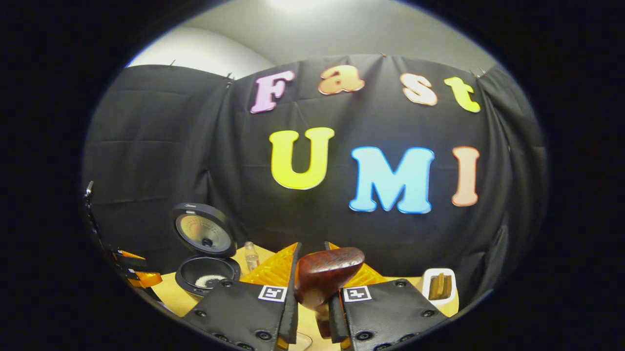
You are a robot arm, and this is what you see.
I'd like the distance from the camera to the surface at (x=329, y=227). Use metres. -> 0.680m.
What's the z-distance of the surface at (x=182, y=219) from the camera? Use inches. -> 16.3in.
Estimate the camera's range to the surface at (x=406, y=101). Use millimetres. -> 568mm.
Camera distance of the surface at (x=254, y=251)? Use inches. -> 20.7in.
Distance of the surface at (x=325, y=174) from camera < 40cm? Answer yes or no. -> No.
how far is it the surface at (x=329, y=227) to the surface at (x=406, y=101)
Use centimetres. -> 78.9cm.
